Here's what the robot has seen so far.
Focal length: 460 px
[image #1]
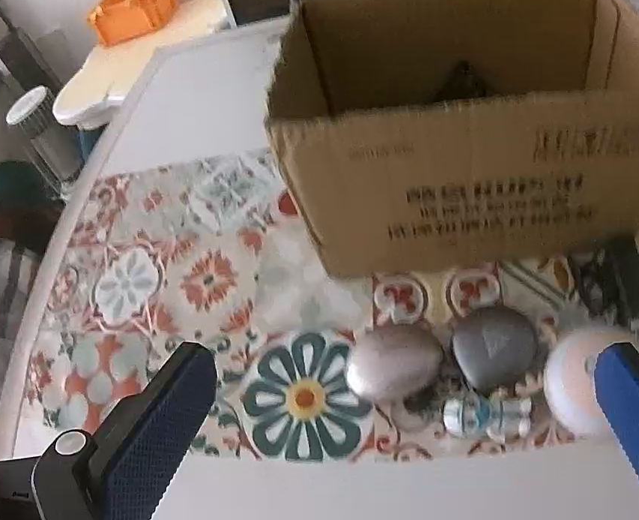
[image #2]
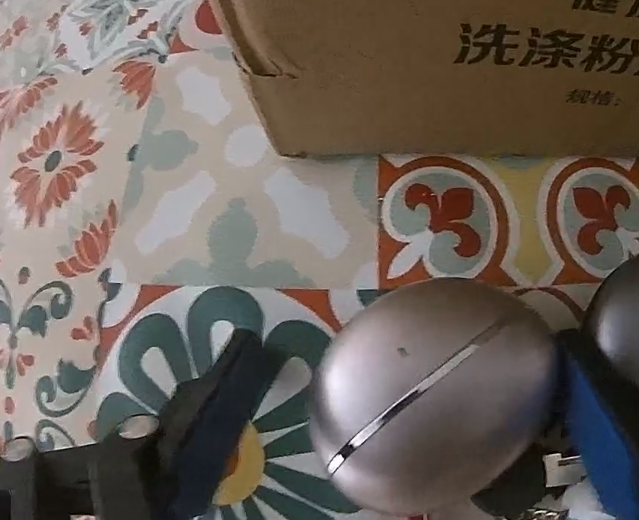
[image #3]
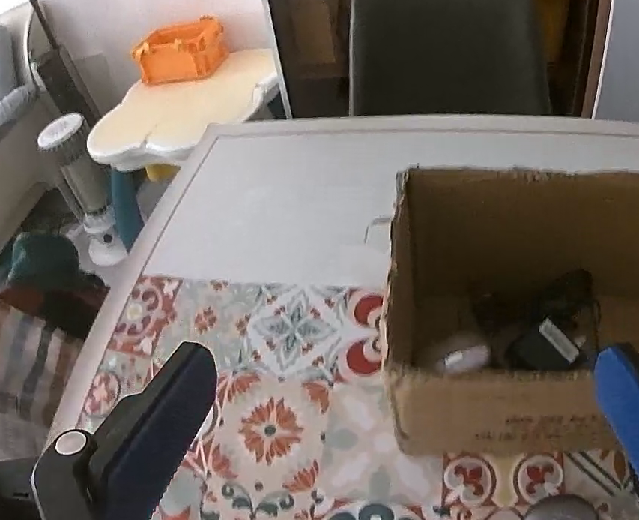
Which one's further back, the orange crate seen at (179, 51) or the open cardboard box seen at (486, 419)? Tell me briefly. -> It's the orange crate.
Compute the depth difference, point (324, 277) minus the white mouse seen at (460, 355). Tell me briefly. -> Around 5 inches deeper.
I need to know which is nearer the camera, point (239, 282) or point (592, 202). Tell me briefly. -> Point (592, 202), by the look of it.
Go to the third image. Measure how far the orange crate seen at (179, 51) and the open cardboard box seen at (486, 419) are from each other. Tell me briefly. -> Just about 57 inches.
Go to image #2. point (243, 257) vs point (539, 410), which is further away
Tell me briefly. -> Looks like point (243, 257).
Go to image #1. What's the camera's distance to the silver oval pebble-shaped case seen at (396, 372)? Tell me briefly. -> 11 inches or so.
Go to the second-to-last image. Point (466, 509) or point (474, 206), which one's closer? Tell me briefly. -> Point (466, 509), I think.
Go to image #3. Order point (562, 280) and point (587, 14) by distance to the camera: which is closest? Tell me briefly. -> That would be point (562, 280).
